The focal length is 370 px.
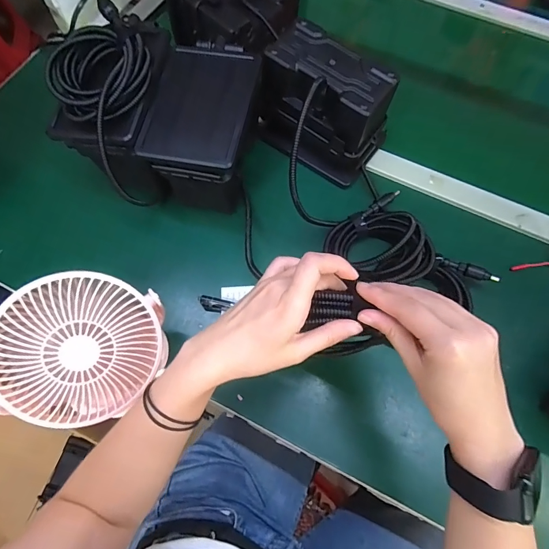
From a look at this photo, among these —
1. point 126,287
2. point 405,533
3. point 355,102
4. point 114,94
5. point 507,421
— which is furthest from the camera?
point 405,533

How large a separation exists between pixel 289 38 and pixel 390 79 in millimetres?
139

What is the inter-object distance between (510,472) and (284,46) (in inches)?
19.73

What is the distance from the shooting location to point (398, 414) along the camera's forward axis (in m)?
0.448

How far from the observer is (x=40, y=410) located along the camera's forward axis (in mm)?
352

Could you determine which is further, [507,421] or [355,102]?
[355,102]

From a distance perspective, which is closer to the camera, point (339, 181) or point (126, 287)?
point (126, 287)

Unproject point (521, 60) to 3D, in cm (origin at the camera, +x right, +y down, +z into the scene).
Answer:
(61.9, -53.7, 93.6)

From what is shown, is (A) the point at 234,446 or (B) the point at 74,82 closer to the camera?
(B) the point at 74,82

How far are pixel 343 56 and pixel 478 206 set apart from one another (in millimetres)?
289

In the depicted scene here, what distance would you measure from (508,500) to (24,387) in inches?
15.76

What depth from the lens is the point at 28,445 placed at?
104.9cm

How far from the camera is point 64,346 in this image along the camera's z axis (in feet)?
1.143

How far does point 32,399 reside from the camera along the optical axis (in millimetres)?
348

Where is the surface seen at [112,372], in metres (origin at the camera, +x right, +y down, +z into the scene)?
(-0.161, 0.098, 0.372)

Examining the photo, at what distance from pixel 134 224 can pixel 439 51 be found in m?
0.909

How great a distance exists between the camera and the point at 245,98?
1.457ft

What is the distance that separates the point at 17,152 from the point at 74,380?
0.430m

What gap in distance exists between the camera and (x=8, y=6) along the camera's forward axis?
1.377 m

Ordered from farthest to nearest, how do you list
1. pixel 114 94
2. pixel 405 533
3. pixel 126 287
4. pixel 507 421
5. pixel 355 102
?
pixel 405 533 > pixel 355 102 > pixel 114 94 > pixel 126 287 > pixel 507 421

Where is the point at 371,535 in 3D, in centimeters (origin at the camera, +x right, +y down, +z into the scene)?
(14.0, 37.8, 54.1)

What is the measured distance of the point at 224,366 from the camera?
0.298 m

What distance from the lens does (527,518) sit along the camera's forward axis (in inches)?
9.79
